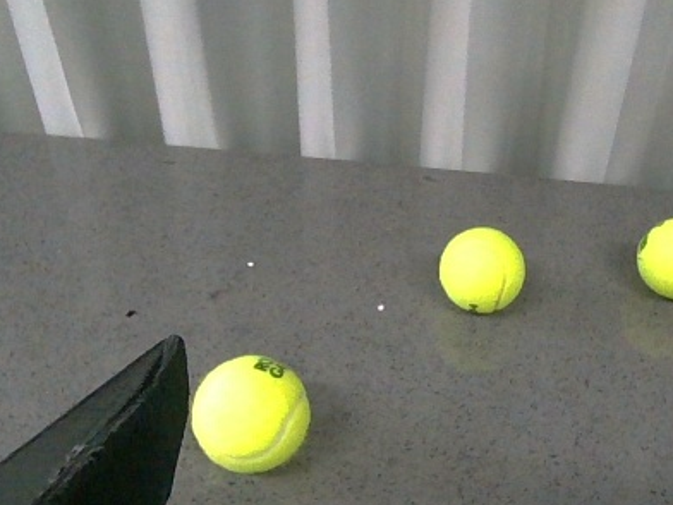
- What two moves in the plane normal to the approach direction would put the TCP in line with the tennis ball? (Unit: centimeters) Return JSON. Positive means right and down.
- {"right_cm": -9.2, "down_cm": 21.2}
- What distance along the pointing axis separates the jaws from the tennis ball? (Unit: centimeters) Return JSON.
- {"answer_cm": 19.9}
